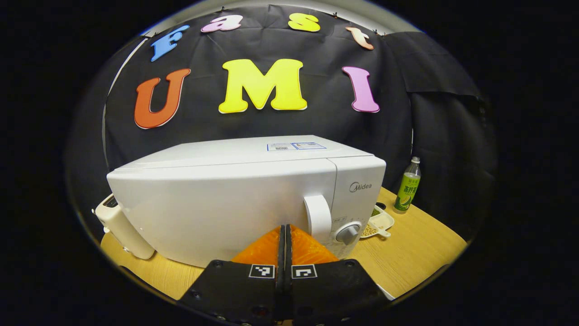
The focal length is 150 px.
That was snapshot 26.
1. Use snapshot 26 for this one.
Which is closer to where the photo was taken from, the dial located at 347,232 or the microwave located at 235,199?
the microwave
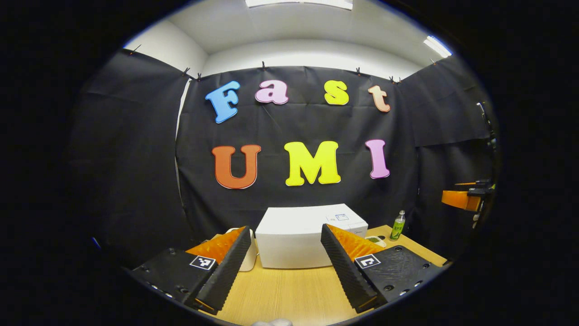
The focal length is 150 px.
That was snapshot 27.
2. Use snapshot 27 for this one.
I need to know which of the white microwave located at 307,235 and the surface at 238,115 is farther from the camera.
the surface at 238,115
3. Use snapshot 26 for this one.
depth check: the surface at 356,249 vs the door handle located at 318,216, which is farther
the surface at 356,249
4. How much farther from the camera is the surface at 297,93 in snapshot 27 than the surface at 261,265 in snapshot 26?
0.764 m
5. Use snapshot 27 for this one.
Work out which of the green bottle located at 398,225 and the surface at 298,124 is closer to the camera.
the green bottle located at 398,225
